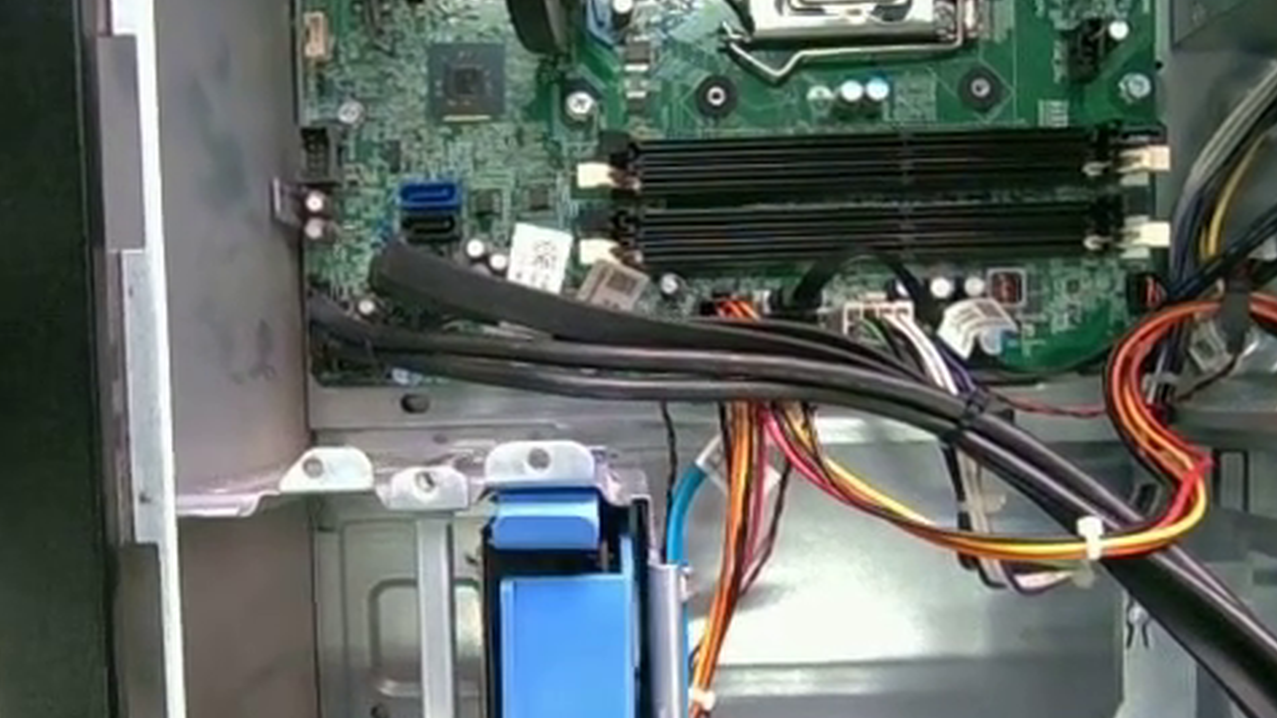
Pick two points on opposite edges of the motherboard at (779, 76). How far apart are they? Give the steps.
Real size ≈ 24.7 cm
Endpoints: (297, 76), (1154, 76)
Size in the image = 1154 - 297 = 857 px
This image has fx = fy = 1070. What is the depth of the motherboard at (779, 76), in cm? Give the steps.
Distance from the camera = focal length · real size / size in the image = 1070 · 24.7 / 857 = 30.8 cm
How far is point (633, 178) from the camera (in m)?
0.296
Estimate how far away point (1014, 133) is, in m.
0.300
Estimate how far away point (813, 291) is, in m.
0.280
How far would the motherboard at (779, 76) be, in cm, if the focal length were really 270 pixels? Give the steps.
Distance from the camera = focal length · real size / size in the image = 270 · 24.7 / 857 = 7.8 cm
